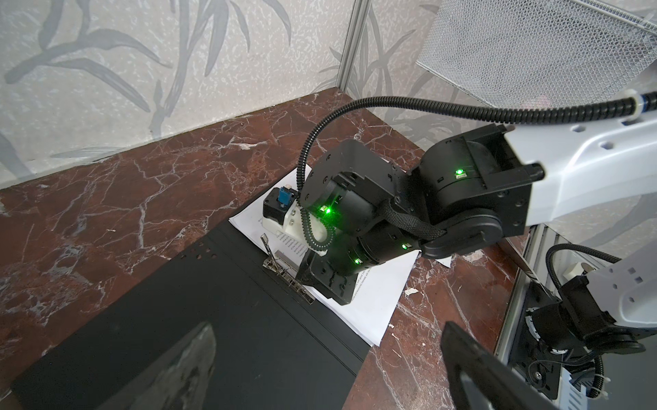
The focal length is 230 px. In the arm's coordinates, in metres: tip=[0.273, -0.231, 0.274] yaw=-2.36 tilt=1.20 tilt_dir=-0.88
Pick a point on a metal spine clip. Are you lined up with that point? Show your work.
Metal spine clip: pixel (288, 281)
Going straight down, the gripper lands at: (280, 394)
Offset right in the picture ≈ -0.004 m
Offset up in the picture ≈ 0.134 m
Picture right, in the arm's axes = (cos(yaw), sin(yaw)) = (cos(-2.36), sin(-2.36)) = (-0.710, -0.704)
Picture up, in the arm's axes = (-sin(yaw), cos(yaw)) = (0.704, -0.710)
Move = offset right * picture right + offset up * picture up = -0.004 * (-0.710, -0.704) + 0.134 * (0.704, -0.710) = (0.097, -0.092) m
New position = tip + move = (0.273, -0.231) + (0.097, -0.092) = (0.370, -0.323) m
Length of the move = sqrt(0.097^2 + (-0.092)^2) = 0.134 m
Lined up (within 0.02 m)? 0.134 >= 0.02, so no
